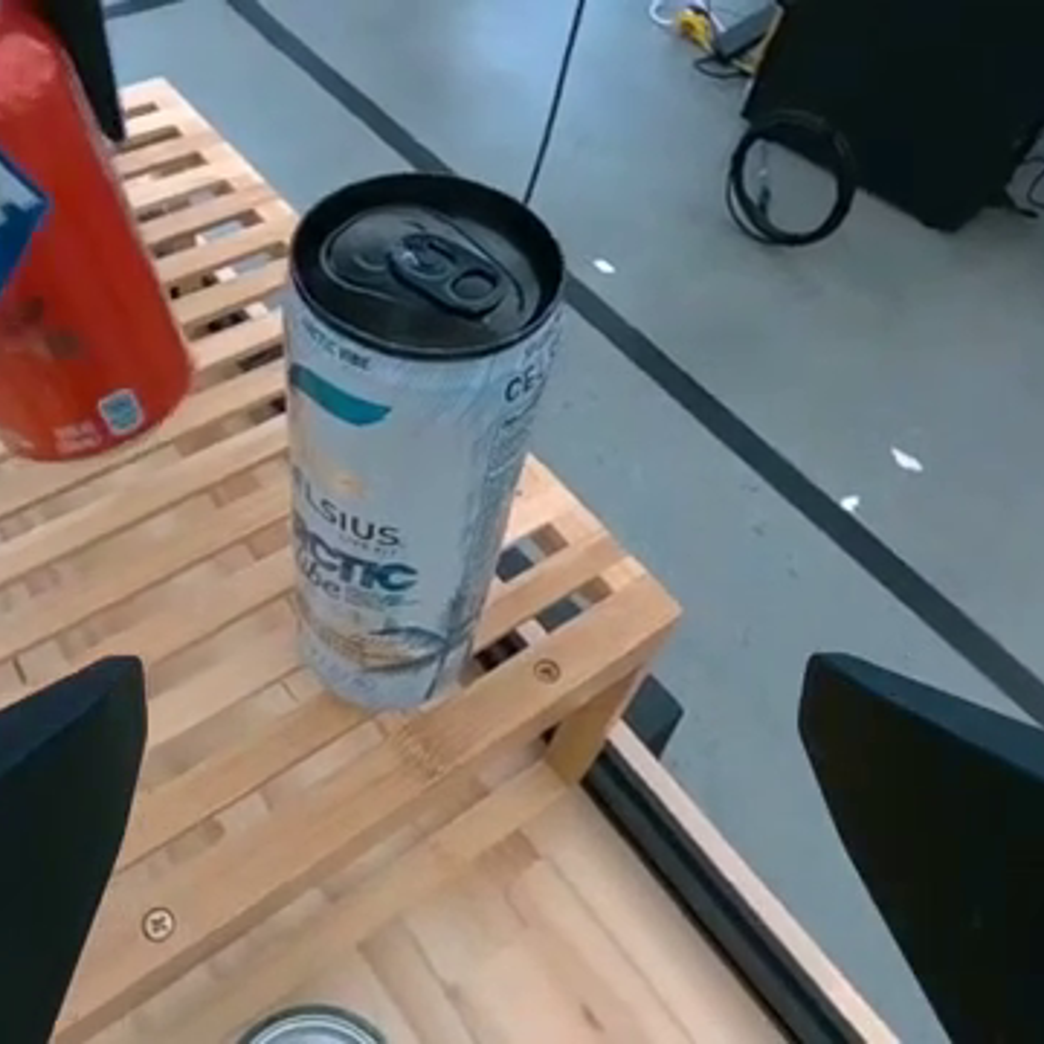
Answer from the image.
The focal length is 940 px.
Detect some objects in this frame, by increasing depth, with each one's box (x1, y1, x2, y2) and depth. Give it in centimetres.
1. white Celsius can: [287, 174, 563, 710], 18.1 cm
2. coiled black cable: [725, 110, 858, 246], 210.5 cm

